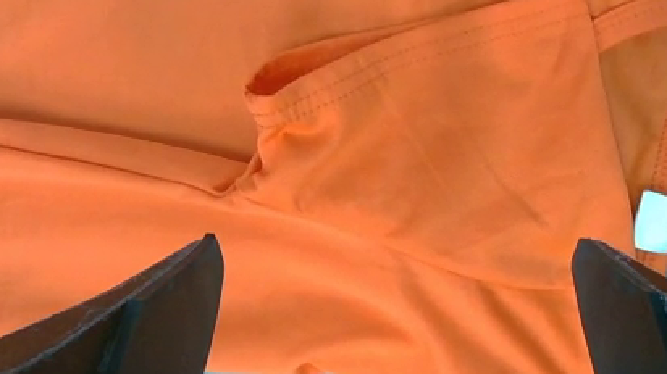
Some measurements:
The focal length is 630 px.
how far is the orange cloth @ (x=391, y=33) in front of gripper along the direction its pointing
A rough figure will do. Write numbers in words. fourteen centimetres
